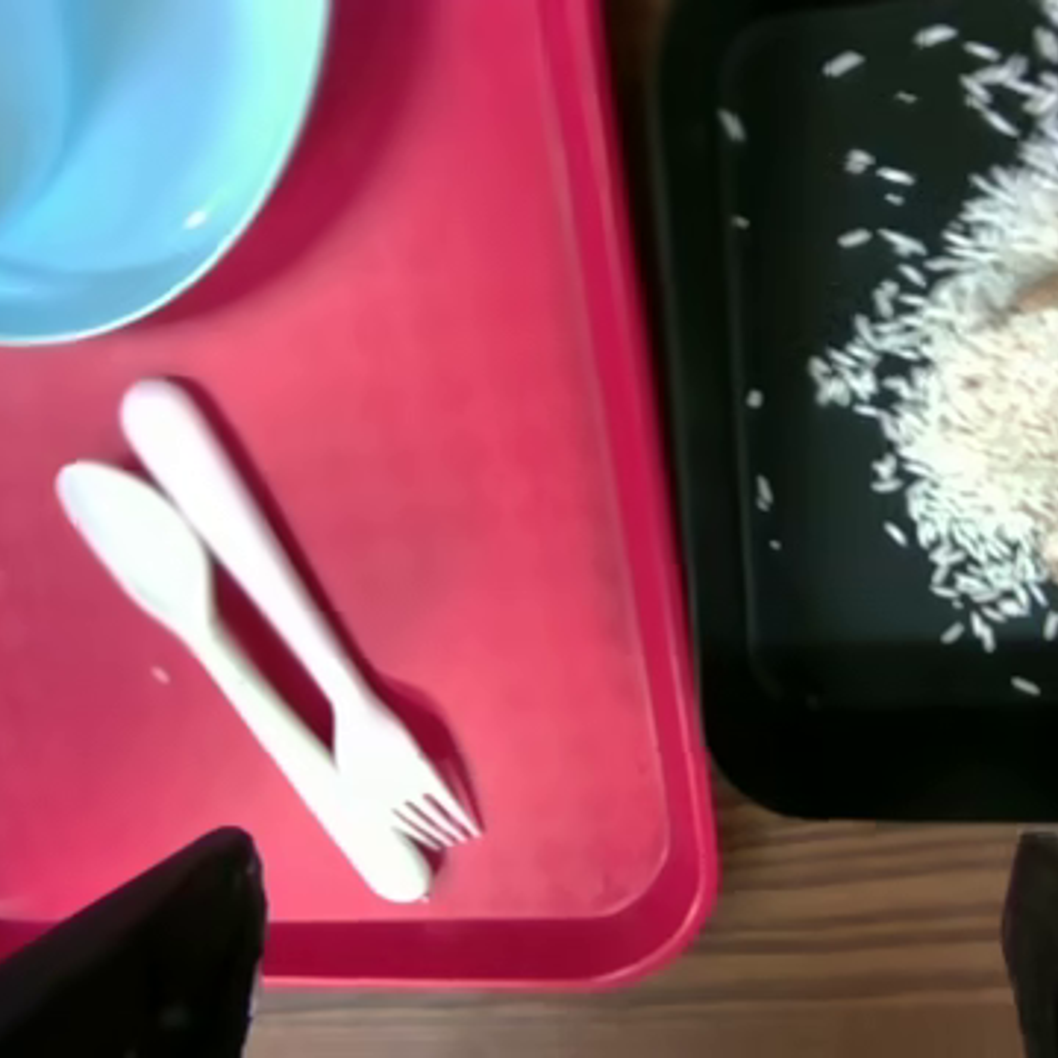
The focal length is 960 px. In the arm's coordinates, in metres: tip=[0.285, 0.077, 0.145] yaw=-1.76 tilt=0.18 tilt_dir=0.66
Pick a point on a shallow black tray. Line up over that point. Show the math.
Shallow black tray: at (877, 683)
Spot straight below the gripper: (711, 519)
Offset right in the picture ≈ 0.043 m
Offset up in the picture ≈ -0.052 m
Picture right, in the arm's axes = (cos(yaw), sin(yaw)) = (cos(-1.76), sin(-1.76)) = (-0.188, -0.982)
Picture up, in the arm's axes = (-sin(yaw), cos(yaw)) = (0.982, -0.188)
Move = offset right × picture right + offset up × picture up = 0.043 × (-0.188, -0.982) + (-0.052) × (0.982, -0.188) = (-0.059, -0.032) m
New position = tip + move = (0.285, 0.077) + (-0.059, -0.032) = (0.226, 0.045) m
Distance to move = √((-0.059)² + (-0.032)²) = 0.067 m
Lined up to begin with (within 0.02 m)? 0.067 ≥ 0.02, so no
